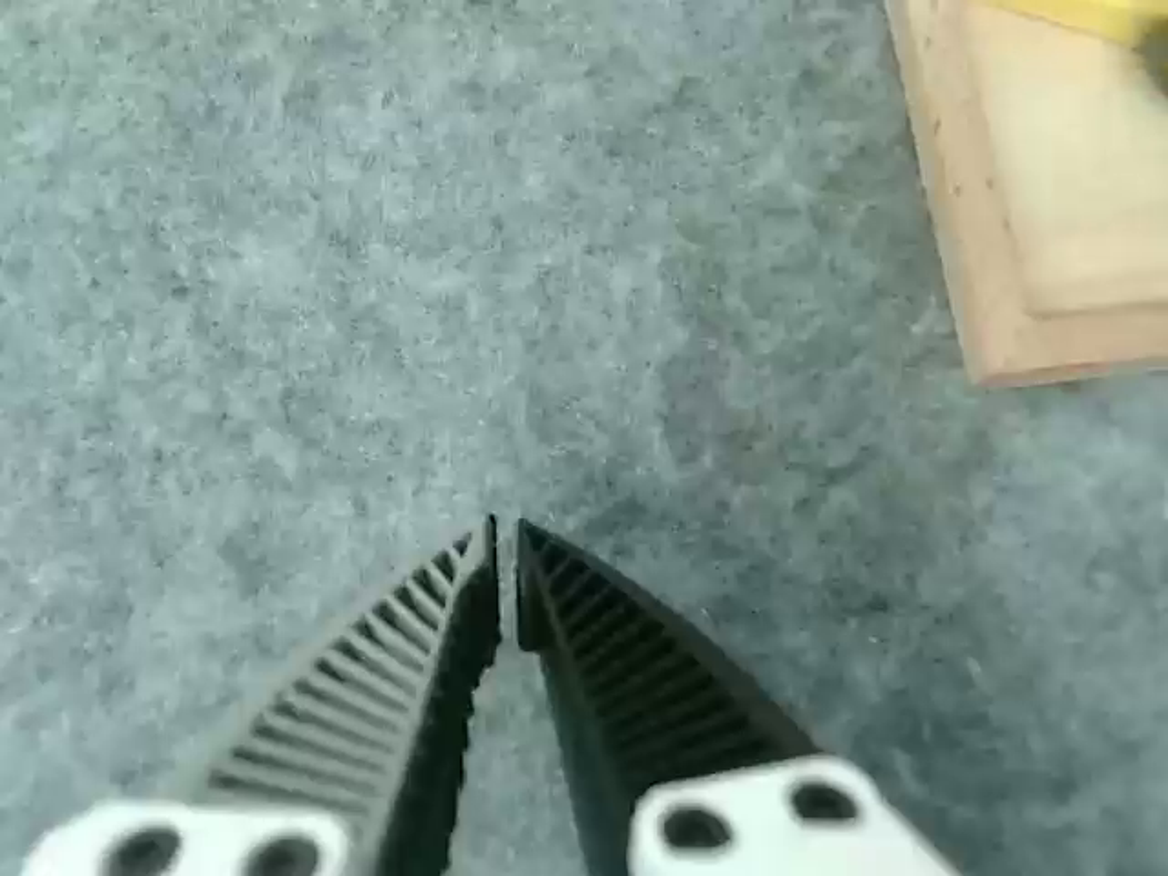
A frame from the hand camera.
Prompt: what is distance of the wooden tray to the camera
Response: around 15.3 cm

